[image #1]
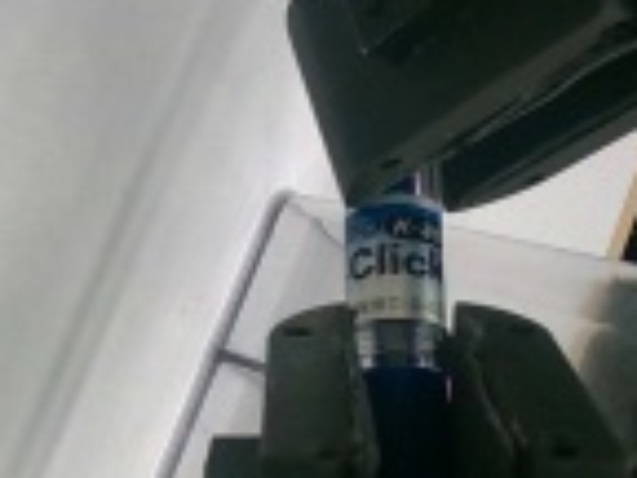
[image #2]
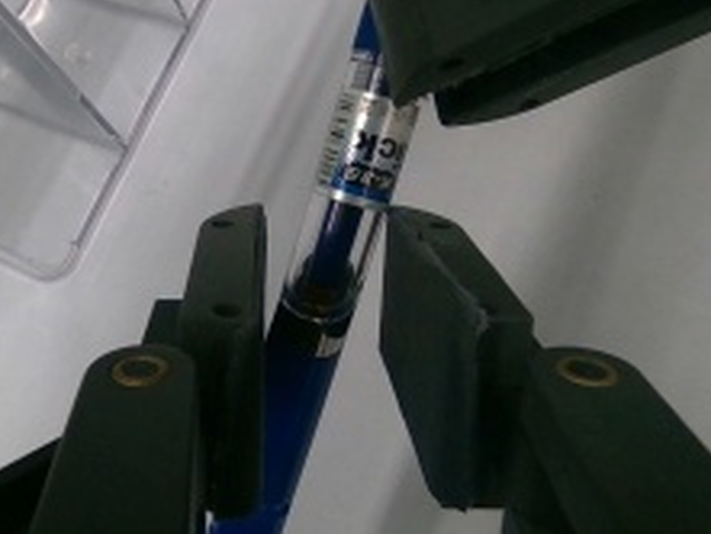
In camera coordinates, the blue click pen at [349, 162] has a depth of 9 cm.
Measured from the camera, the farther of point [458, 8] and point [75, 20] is point [75, 20].
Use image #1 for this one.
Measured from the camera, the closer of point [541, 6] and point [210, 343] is point [541, 6].
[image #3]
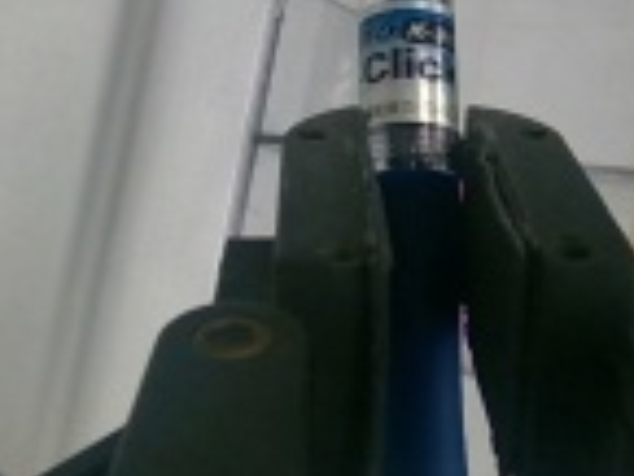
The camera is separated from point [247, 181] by 22 cm.
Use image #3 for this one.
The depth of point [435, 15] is 10 cm.
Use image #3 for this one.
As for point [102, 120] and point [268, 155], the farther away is point [268, 155].
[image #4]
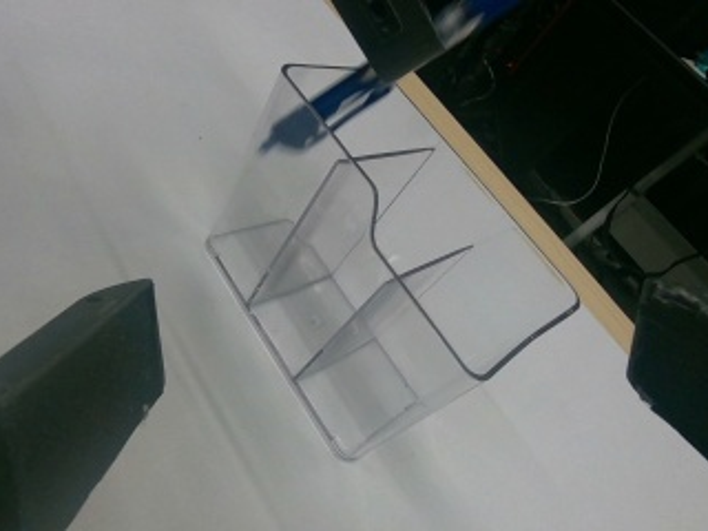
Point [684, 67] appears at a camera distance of 86 cm.
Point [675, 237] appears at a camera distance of 134 cm.
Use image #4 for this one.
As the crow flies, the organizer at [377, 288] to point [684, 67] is 98 cm.
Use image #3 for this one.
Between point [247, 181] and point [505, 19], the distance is 7 cm.
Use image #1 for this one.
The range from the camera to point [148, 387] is 20 cm.
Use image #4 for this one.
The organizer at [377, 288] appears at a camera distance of 16 cm.
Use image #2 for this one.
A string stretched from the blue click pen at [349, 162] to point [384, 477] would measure 10 cm.
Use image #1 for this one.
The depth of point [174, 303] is 21 cm.
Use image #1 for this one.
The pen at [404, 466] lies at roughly 9 cm from the camera.
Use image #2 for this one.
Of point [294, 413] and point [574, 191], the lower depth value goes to point [294, 413].
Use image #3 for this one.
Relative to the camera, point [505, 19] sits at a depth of 19 cm.
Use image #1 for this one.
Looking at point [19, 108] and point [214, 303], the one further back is point [214, 303].
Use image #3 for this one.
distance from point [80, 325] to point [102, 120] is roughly 4 cm
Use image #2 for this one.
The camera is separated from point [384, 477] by 17 cm.
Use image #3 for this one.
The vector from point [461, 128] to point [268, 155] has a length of 13 cm.
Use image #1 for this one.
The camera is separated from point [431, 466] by 9 cm.
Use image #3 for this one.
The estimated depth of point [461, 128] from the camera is 10 cm.
